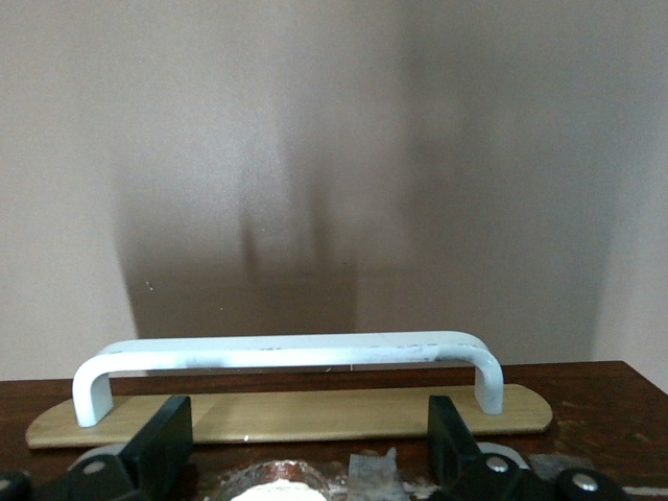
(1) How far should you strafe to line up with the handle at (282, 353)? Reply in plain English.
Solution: Maybe 11 millimeters to the left.
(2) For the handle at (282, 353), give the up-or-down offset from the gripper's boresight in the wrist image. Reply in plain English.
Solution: Estimate: 25 millimeters up.
